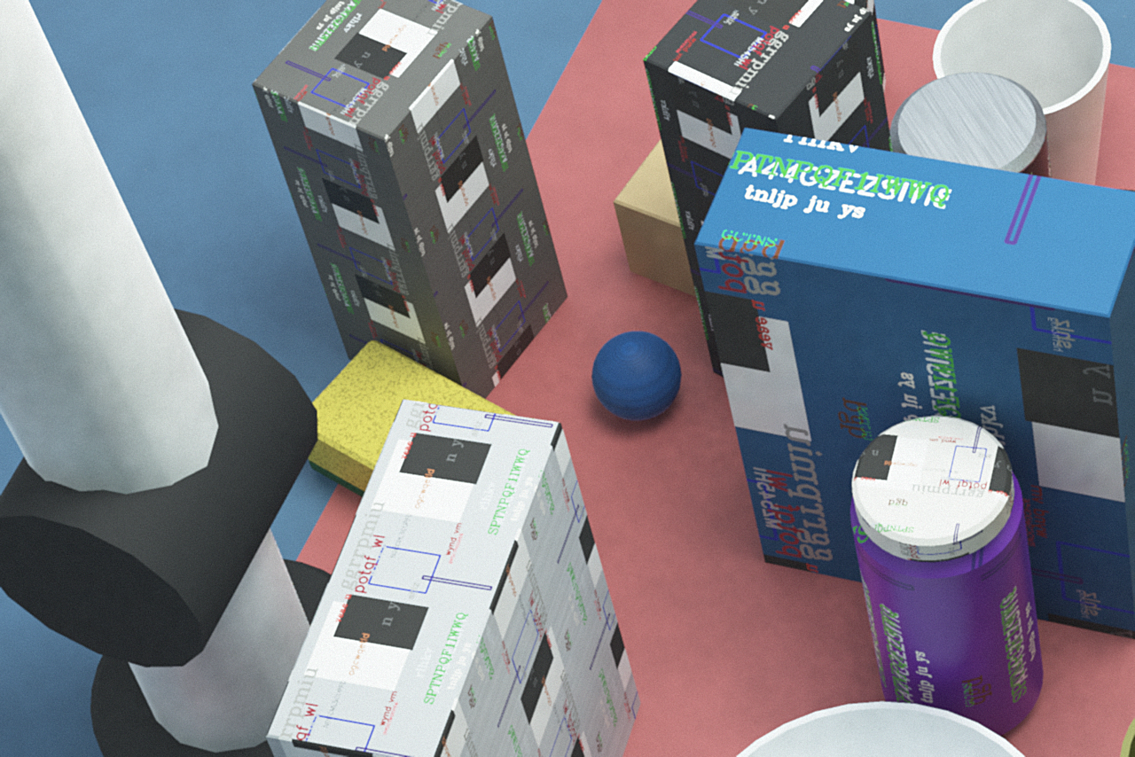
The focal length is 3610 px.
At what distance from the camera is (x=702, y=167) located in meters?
1.49

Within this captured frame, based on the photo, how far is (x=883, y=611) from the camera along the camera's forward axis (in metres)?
1.41

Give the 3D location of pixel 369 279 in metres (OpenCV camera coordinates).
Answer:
(-0.087, -0.043, 1.583)

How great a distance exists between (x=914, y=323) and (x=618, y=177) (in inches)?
13.84

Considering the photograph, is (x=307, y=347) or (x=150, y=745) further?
(x=307, y=347)

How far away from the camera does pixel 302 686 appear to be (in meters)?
1.31

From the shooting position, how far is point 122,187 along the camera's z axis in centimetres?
175.1

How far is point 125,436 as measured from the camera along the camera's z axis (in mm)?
1333

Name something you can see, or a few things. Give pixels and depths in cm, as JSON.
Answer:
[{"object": "box", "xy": [415, 183], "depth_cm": 151.1}]

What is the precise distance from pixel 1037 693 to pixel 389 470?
297 millimetres

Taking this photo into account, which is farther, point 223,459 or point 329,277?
point 329,277

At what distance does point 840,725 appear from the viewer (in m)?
1.44

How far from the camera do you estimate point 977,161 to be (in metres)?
1.51

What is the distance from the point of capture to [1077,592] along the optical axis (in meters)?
1.48

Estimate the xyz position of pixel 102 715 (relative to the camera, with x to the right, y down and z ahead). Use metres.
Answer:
(-0.195, 0.142, 1.516)

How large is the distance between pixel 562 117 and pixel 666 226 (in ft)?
0.45

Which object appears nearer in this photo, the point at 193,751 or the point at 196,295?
the point at 193,751

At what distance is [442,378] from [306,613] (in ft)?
0.43
